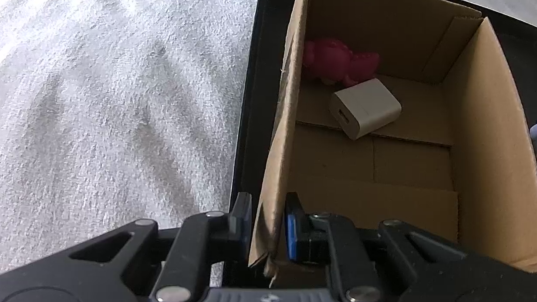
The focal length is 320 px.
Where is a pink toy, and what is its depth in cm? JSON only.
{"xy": [327, 58], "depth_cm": 25.1}
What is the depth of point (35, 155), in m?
0.243
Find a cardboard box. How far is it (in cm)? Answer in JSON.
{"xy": [453, 168], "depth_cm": 24.5}
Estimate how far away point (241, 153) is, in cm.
23.0
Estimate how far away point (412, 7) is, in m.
0.223
